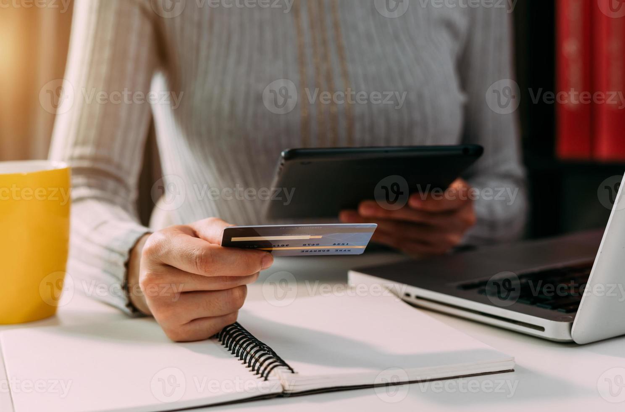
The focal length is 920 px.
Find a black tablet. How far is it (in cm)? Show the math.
Position in the image: (361, 177)
Endpoints: (276, 190), (481, 154)
Size in pixels = sqrt((481 - 276)^2 + (190 - 154)^2) = 208 px
Actual size: about 15.5 cm
Depth = focal length * actual size / size in pixels = 920 * 15.5 / 208 = 68.6 cm
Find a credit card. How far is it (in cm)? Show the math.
Position in the image: (301, 239)
Endpoints: (222, 239), (370, 239)
Size in pixels = 370 - 222 = 148 px
Actual size: about 8.4 cm
Depth = focal length * actual size / size in pixels = 920 * 8.4 / 148 = 52.2 cm
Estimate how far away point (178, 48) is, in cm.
85.9
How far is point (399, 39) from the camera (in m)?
0.920
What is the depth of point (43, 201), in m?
0.619
